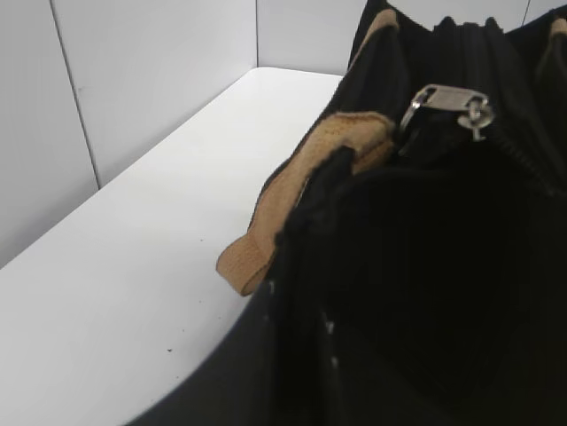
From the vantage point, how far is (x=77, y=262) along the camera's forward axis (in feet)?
1.245

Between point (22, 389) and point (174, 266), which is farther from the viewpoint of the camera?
point (174, 266)

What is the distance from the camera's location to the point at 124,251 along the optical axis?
392mm

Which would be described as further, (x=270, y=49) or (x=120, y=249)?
(x=270, y=49)

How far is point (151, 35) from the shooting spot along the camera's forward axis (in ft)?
1.729

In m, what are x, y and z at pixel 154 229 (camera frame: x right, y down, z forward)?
(-0.124, 0.030, 0.419)

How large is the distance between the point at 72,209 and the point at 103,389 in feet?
0.757

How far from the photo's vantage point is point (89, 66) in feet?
1.456

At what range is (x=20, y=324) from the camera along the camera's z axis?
32.3 cm

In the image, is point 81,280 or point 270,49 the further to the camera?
point 270,49

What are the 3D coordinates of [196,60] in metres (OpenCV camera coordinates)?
(-0.126, -0.199, 0.634)

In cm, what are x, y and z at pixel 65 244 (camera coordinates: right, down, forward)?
(-19.8, 4.2, 39.9)

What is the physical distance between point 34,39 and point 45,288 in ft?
0.694

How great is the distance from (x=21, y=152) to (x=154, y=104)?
0.650 ft

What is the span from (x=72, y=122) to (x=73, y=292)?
6.93 inches

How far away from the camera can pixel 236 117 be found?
0.644 meters

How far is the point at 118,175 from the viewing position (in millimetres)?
513

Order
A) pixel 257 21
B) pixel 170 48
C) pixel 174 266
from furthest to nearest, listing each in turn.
1. pixel 257 21
2. pixel 170 48
3. pixel 174 266

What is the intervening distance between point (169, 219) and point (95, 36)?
199 millimetres

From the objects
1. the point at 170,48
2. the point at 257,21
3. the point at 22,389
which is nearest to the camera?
the point at 22,389

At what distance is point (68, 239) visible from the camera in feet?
1.330

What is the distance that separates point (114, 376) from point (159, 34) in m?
0.410

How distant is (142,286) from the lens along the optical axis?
0.356m
